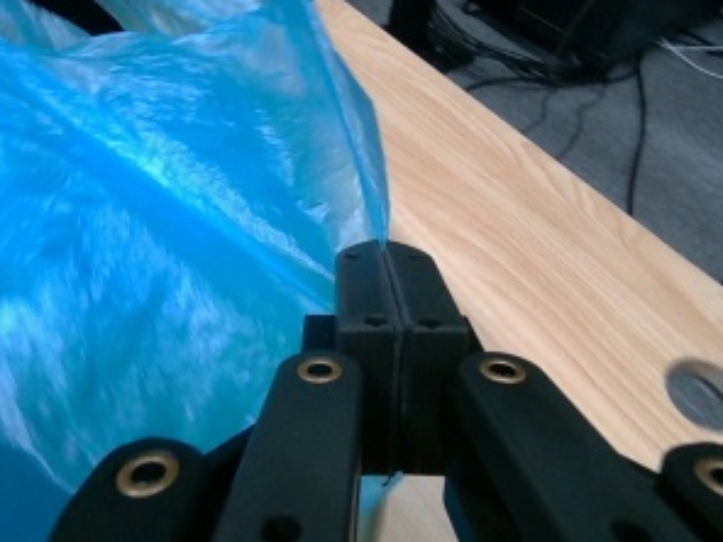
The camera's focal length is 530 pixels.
distance camera pixel x=489, y=23
Give it in millimetres.
Answer:
1645 mm.
Depth estimate for pixel x=433, y=386, please. Give it in millimetres.
Answer:
80 mm.
How far is pixel x=716, y=142 from where the picture was taken (millimetres)?
Answer:
1463 mm.
